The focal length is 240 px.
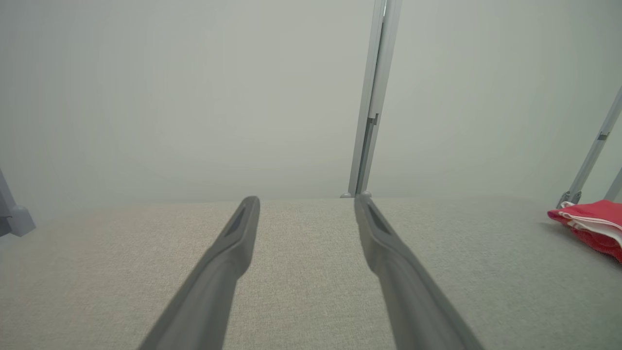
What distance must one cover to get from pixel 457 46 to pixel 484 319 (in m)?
0.73

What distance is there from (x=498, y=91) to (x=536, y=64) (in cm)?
15.0

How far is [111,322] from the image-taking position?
210 millimetres

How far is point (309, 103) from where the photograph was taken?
25.25 inches

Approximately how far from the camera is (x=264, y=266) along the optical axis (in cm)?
28.3

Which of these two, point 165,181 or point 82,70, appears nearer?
point 82,70

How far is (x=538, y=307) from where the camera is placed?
248 millimetres

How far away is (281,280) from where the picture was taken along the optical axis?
26.5 centimetres

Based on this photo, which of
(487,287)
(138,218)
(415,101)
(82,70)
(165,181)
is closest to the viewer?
(487,287)

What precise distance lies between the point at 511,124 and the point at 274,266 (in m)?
0.94

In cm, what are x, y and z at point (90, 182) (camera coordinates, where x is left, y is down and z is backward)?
(55.7, -1.1, -57.9)

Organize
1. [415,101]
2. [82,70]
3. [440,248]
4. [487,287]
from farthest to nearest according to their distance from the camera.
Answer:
[415,101] > [82,70] > [440,248] > [487,287]

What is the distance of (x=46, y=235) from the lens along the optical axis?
0.33 meters

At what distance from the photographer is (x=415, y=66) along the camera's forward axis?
669mm

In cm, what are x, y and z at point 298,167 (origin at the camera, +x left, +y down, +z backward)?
(3.8, -5.4, -70.7)

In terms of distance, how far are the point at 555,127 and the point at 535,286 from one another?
0.89 metres

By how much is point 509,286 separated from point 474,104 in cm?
66.7

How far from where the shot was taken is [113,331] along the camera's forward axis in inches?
7.96

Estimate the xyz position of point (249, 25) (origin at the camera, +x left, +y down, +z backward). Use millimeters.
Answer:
(141, -368, -534)

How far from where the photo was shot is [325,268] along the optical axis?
0.932 feet

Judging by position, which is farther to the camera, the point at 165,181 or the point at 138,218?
the point at 165,181

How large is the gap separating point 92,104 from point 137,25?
203 millimetres

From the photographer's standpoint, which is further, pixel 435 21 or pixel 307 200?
pixel 435 21
